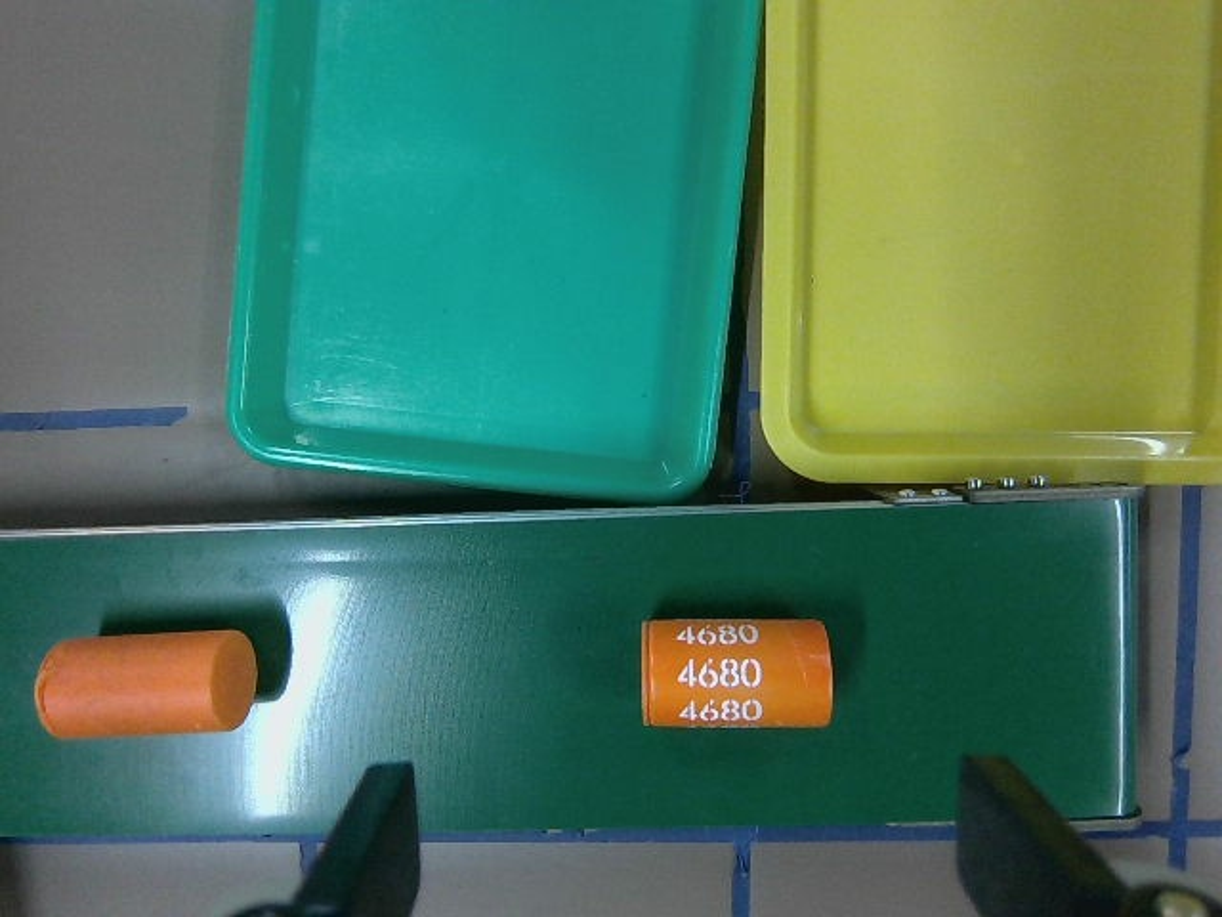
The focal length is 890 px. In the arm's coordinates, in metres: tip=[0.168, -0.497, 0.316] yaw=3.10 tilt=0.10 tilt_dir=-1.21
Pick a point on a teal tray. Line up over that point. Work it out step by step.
Teal tray: pixel (493, 190)
Going straight down, the gripper lands at: (665, 575)
Gap right in the image ≈ -0.086 m
Gap up in the image ≈ 0.196 m
Image right, in the arm's axes = (cos(yaw), sin(yaw)) = (cos(3.10), sin(3.10)) = (-0.999, 0.042)
Image up, in the arm's axes = (-sin(yaw), cos(yaw)) = (-0.042, -0.999)
Move = gap right · image right + gap up · image up = -0.086 · (-0.999, 0.042) + 0.196 · (-0.042, -0.999) = (0.078, -0.199) m
New position = tip + move = (0.168, -0.497) + (0.078, -0.199) = (0.246, -0.696) m
Length of the move = √(0.078² + (-0.199)²) = 0.214 m
Lined up already (within 0.02 m)? 0.214 ≥ 0.02, so no
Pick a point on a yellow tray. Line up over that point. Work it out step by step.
Yellow tray: pixel (995, 182)
Going straight down, the gripper lands at: (665, 575)
Gap right in the image ≈ 0.174 m
Gap up in the image ≈ 0.191 m
Image right, in the arm's axes = (cos(yaw), sin(yaw)) = (cos(3.10), sin(3.10)) = (-0.999, 0.042)
Image up, in the arm's axes = (-sin(yaw), cos(yaw)) = (-0.042, -0.999)
Move = gap right · image right + gap up · image up = 0.174 · (-0.999, 0.042) + 0.191 · (-0.042, -0.999) = (-0.182, -0.184) m
New position = tip + move = (0.168, -0.497) + (-0.182, -0.184) = (-0.014, -0.681) m
Length of the move = √((-0.182)² + (-0.184)²) = 0.259 m
Lined up already (within 0.02 m)? 0.259 ≥ 0.02, so no
